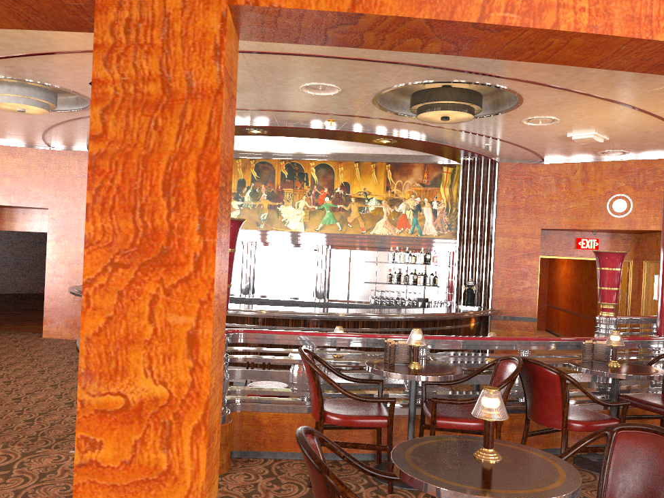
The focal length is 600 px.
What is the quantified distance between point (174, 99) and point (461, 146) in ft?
26.9

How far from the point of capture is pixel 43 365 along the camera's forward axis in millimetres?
8797

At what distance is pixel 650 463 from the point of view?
7.55ft

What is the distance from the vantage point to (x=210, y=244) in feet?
5.12

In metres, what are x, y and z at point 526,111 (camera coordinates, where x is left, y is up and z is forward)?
(-2.27, 1.60, 7.09)

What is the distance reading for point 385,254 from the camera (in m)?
11.1

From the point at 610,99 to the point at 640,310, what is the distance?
531 cm

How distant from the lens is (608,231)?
33.5 feet

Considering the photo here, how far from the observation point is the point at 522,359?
3952mm

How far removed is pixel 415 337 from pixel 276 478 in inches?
49.1

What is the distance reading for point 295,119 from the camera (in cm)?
808

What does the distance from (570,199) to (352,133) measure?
4.10 m

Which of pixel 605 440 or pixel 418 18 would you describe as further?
pixel 605 440

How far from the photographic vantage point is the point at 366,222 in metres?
11.0

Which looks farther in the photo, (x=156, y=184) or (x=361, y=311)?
(x=361, y=311)

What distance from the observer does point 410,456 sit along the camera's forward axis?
2.13 m

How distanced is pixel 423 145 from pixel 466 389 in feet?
12.0

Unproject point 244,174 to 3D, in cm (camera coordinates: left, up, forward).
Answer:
(162, 139, 1126)

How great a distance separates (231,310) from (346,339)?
408cm

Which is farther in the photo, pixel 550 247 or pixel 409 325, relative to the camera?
pixel 550 247

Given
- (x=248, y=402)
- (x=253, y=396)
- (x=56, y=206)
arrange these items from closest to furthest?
(x=248, y=402)
(x=253, y=396)
(x=56, y=206)

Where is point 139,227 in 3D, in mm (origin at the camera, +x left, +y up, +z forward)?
(498, 56, 1556)

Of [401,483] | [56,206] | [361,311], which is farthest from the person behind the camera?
[56,206]
